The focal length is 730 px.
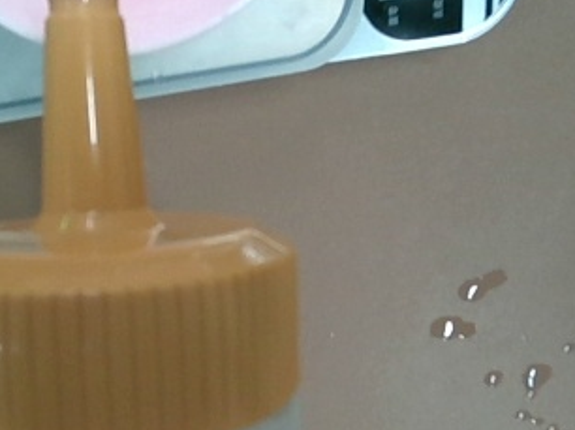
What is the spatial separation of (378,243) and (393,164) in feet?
0.114

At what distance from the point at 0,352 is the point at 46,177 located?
0.176 metres

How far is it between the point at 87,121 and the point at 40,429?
0.170 m

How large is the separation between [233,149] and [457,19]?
90 millimetres

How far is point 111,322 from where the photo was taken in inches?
2.86

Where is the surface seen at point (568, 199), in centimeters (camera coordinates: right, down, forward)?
(11.1, -0.5, 30.6)

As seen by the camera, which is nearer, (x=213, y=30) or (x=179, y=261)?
(x=213, y=30)

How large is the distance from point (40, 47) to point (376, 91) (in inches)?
4.83

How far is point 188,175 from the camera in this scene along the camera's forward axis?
282 millimetres

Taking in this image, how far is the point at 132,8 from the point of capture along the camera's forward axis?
21.4 centimetres

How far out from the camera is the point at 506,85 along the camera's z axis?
28.2 cm

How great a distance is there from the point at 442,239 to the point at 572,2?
98mm

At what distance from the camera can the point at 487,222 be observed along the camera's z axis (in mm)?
306

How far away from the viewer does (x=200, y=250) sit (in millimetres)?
284

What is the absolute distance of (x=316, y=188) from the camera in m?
0.291

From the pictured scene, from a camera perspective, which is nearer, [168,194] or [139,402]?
[139,402]

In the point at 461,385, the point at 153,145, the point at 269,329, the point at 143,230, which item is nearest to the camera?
the point at 143,230

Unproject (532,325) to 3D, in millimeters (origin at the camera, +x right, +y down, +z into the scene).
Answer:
(106, 49, 331)

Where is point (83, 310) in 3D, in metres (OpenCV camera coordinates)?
(-0.021, 0.010, 0.072)

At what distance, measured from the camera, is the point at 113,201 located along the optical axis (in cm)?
24.3

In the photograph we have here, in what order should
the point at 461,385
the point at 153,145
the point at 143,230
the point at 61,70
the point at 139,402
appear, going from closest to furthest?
1. the point at 139,402
2. the point at 61,70
3. the point at 143,230
4. the point at 153,145
5. the point at 461,385

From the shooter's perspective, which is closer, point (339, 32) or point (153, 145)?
point (339, 32)

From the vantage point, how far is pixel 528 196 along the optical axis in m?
0.303
